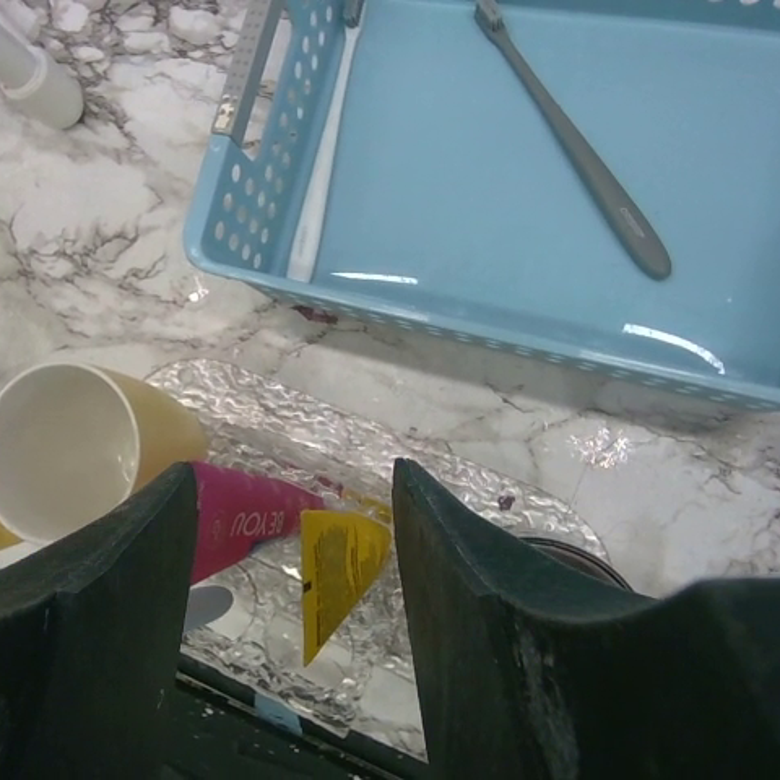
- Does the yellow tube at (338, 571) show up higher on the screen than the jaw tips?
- no
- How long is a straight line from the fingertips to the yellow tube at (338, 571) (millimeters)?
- 81 mm
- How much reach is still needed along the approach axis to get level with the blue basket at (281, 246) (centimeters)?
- 22.1 cm
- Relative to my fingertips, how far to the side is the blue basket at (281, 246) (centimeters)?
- left by 1.4 cm
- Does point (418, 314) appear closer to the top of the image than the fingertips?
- yes
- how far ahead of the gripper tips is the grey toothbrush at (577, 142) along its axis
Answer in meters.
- 0.231 m
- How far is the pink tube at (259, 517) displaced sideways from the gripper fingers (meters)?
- left by 0.018 m
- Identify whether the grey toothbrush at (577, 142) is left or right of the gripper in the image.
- right
